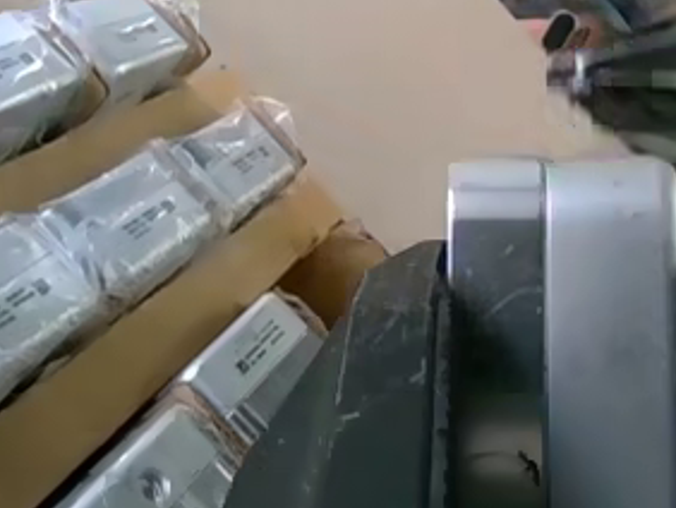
Estimate how far the spot at 574,8 lies from the spot at 133,75 in the physical scene. Use metres. Reply in plain English. I'd say 0.72 m.
How far away does the spot at 157,92 sit from the point where this was shot? Use metres. Reply in plain English. Its depth is about 0.28 m.
What's the distance between the spot at 607,408 and the spot at 157,92? Use metres. Reply in plain English. Around 0.22 m.
What depth would a depth sensor at the camera report for the spot at 133,75? Use metres. Reply in plain English. Estimated at 0.27 m.
